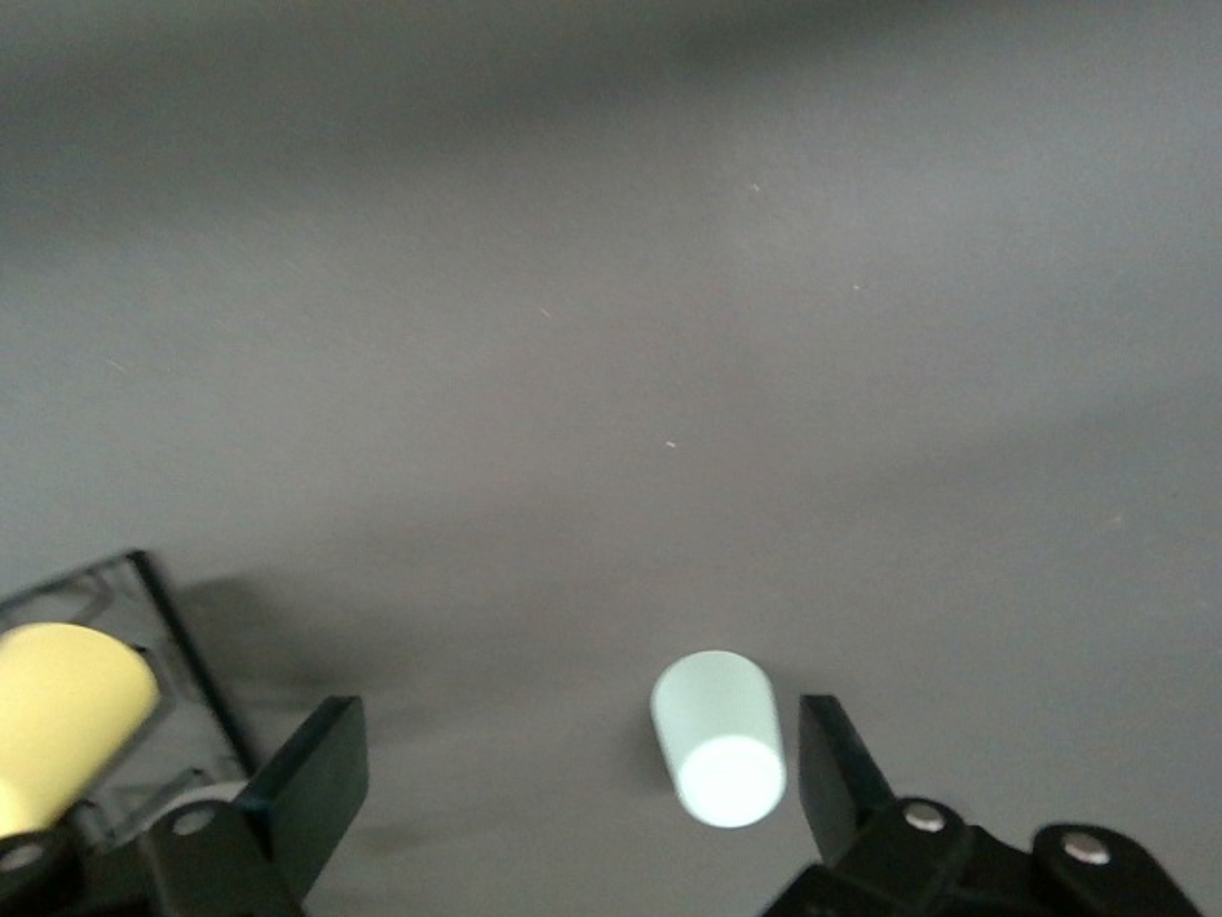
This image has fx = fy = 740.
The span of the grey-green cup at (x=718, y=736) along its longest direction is 10.5 centimetres.
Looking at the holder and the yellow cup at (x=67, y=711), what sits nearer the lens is the yellow cup.
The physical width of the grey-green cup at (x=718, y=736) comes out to 7.0 centimetres.
